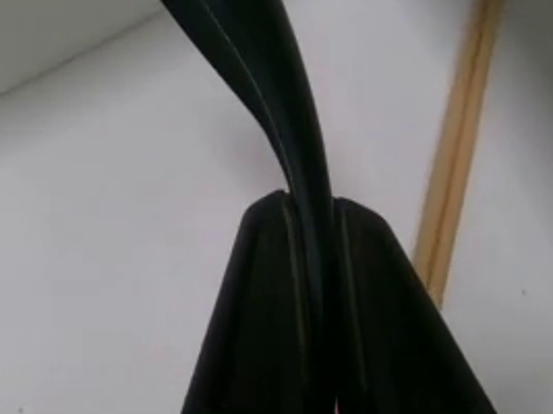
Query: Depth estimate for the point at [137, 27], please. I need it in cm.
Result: 26.3 cm
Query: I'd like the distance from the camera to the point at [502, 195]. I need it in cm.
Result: 27.0 cm
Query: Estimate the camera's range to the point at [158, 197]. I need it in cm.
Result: 26.6 cm
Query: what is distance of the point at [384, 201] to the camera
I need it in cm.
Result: 26.7 cm
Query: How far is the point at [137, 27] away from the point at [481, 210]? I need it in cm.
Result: 15.2 cm
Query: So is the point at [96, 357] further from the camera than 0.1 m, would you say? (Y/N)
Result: Y
